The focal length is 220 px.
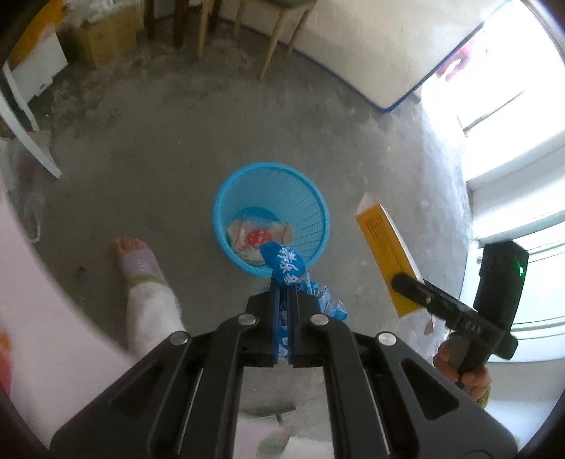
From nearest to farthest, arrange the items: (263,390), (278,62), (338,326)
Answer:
(338,326) < (263,390) < (278,62)

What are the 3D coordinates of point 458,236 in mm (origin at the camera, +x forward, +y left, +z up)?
(1059, -1122, -77)

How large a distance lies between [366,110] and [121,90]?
1.24 m

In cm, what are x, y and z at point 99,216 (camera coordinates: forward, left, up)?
(50.6, 58.8, 2.7)

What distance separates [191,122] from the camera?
68.1 cm

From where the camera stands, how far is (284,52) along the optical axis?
0.95 meters

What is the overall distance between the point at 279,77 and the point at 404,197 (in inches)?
32.96

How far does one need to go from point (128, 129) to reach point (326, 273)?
2.923 feet

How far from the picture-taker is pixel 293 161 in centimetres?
77.0

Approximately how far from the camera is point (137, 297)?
15.20 inches

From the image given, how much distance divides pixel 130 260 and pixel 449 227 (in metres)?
1.52

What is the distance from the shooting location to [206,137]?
68.5 cm

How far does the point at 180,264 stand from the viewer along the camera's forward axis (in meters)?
0.57

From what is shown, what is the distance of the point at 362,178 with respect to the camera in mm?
861

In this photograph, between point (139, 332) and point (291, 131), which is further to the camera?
point (291, 131)

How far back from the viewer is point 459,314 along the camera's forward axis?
4.93 inches

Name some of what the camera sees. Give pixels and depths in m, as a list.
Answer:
- blue wrapper (284, 267): 0.121 m

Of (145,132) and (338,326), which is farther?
(145,132)
